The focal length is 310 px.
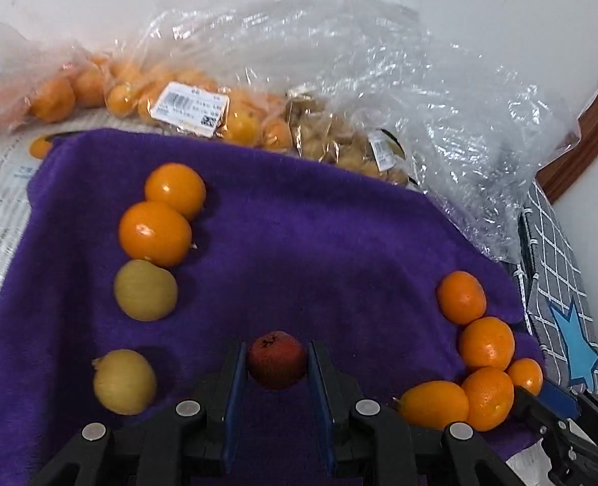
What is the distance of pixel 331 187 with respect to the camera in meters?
0.218

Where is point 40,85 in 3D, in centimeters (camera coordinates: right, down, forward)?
(-19.6, -13.0, 15.6)

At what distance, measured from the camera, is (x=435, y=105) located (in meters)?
0.261

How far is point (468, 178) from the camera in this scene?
0.889ft

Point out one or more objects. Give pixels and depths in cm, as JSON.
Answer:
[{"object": "purple towel", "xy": [306, 247], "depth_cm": 20.0}, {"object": "small red fruit", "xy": [276, 360], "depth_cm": 10.9}]

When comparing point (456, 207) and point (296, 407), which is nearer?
point (296, 407)

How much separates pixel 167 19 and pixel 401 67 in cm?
22.0

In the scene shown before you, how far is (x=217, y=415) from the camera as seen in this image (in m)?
0.068

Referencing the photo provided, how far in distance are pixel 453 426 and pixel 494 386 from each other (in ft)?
0.387

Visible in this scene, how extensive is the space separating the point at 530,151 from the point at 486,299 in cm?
14.9

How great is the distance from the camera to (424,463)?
60 mm

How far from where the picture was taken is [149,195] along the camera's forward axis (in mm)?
149

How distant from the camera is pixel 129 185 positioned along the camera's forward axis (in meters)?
0.157

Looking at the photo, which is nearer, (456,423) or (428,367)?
(456,423)

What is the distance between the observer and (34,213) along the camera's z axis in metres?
0.102

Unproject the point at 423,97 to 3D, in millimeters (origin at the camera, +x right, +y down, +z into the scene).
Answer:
(120, -141, 260)

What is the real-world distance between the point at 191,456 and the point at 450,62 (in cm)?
32.4

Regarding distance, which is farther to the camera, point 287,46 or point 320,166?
point 287,46
